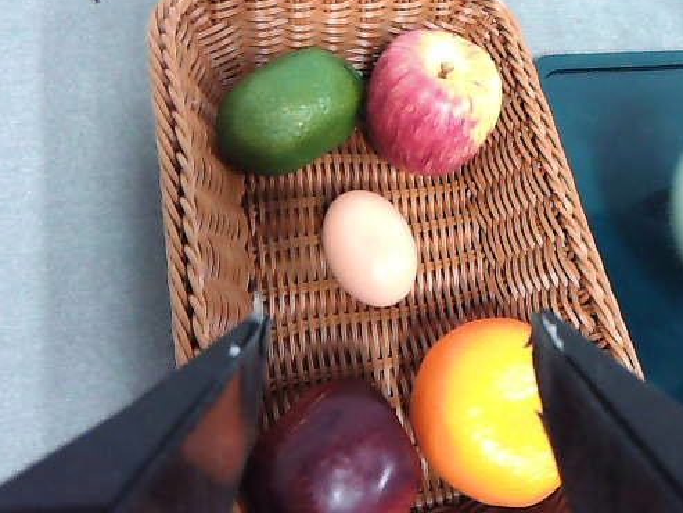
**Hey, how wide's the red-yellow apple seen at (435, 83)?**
I'd say 2.6 inches.

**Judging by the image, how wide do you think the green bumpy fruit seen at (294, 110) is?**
2.0 inches, roughly.

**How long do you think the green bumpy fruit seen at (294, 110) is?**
It measures roughly 3.2 inches.

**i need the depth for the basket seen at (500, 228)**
I'd estimate 13.7 inches.

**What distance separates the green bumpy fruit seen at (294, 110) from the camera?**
11.9 inches.

